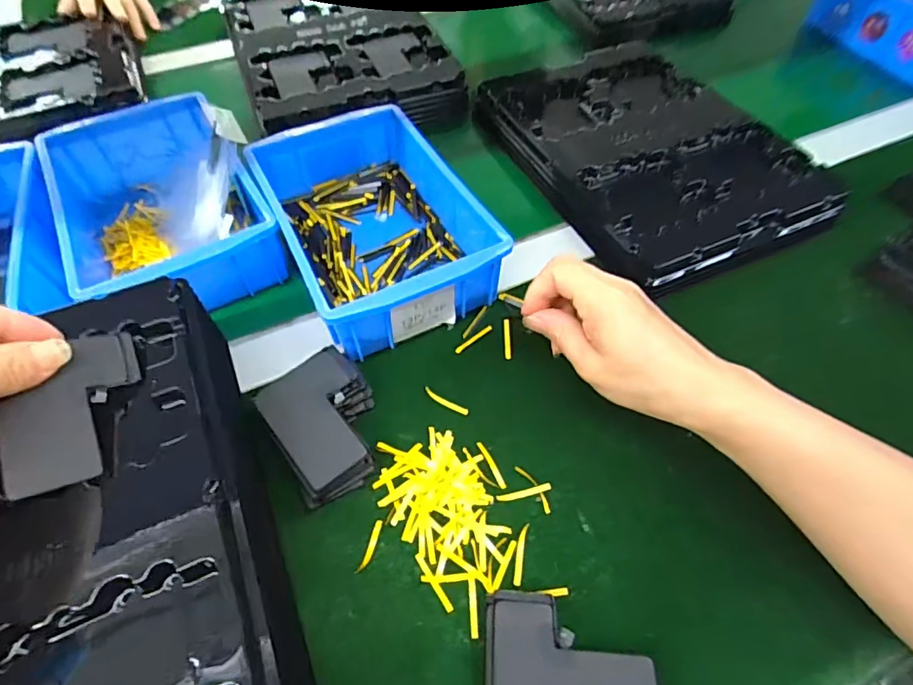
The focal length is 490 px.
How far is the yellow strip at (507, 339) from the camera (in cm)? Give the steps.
Endpoints: (506, 318), (508, 360)
Physical span ≈ 3.1 cm
Span in the image = √((508 − 506)² + (360 − 318)²) = 42 px
Distance from the camera = focal length × physical span / span in the image = 490 × 3.1 / 42 = 36.2 cm
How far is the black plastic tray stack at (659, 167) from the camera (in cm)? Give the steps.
Endpoints: (498, 77), (761, 256)
Physical span ≈ 30.1 cm
Span in the image = √((761 − 498)² + (256 − 77)²) = 318 px
Distance from the camera = focal length × physical span / span in the image = 490 × 30.1 / 318 = 46.4 cm
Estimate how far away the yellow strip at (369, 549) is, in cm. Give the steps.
Endpoints: (381, 520), (361, 571)
Physical span ≈ 3.2 cm
Span in the image = √((381 − 361)² + (571 − 520)²) = 55 px
Distance from the camera = focal length × physical span / span in the image = 490 × 3.2 / 55 = 28.5 cm
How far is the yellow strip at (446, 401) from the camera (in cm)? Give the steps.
Endpoints: (425, 390), (468, 414)
Physical span ≈ 3.3 cm
Span in the image = √((468 − 425)² + (414 − 390)²) = 49 px
Distance from the camera = focal length × physical span / span in the image = 490 × 3.3 / 49 = 33.0 cm
